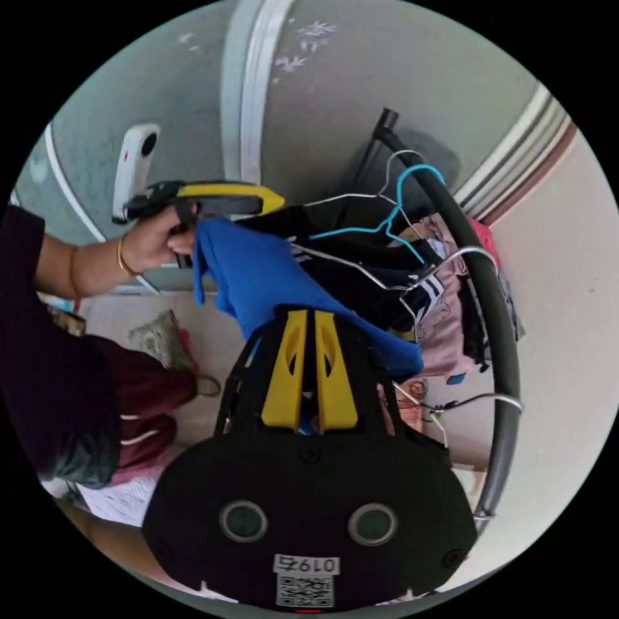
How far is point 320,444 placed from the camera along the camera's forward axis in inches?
1.81
